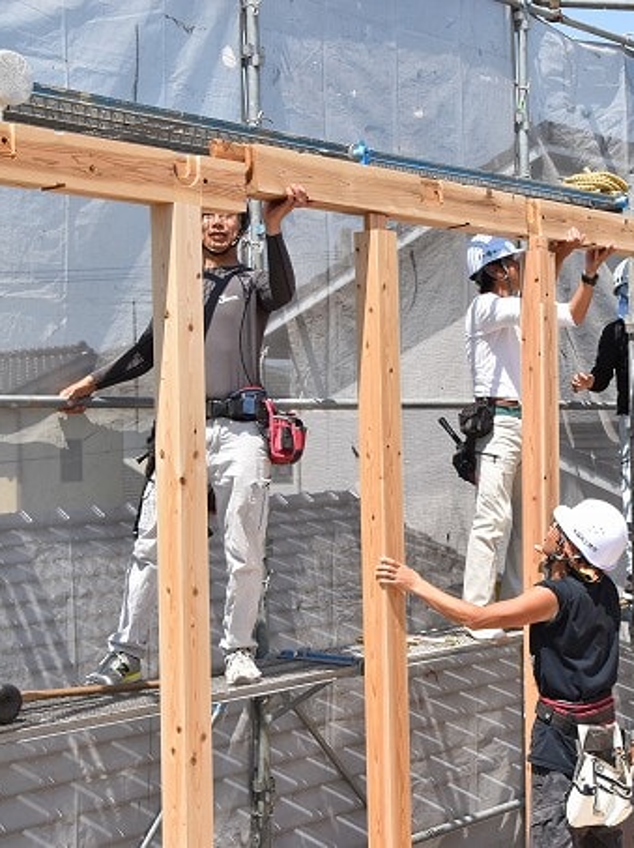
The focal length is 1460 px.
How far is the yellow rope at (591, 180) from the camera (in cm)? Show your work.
Edges: (563, 178), (629, 187)
Actual size ≈ 30.2 cm
Size in the image = √((629 − 563)² + (187 − 178)²) = 67 px
Distance = focal length × actual size / size in the image = 1460 × 30.2 / 67 = 658.1 cm
